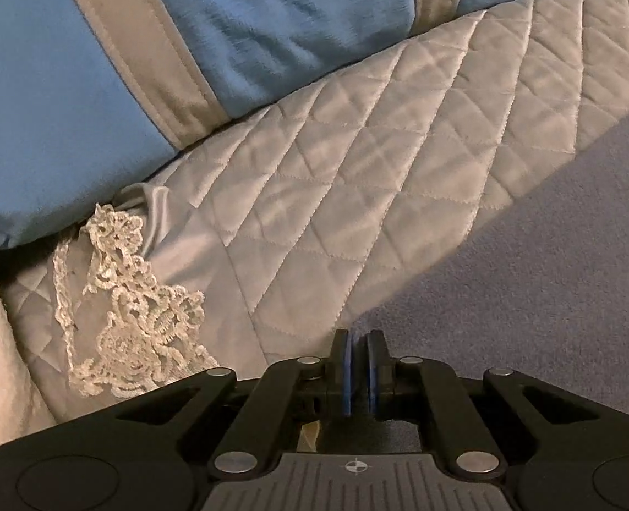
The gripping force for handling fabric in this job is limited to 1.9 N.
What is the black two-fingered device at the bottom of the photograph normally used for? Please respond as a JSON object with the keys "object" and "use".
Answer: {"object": "robotic gripper", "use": "grasping, holding and releasing objects"}
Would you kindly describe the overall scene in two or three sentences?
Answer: A black two-fingered gripper is positioned over a beige, diamond-quilted surface. A plain dark grey cloth lies on the right, while a piece of satin-like fabric with lace trim rests on the left. A blue fabric item with tan bands is visible along the upper left.
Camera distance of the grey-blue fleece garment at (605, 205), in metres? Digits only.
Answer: 0.15
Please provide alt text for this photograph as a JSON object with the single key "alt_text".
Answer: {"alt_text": "A black robotic gripper above a quilted beige surface, with grey cloth, lace-trimmed satin fabric and a blue item with tan bands nearby."}
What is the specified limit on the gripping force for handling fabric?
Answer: 1.9 N
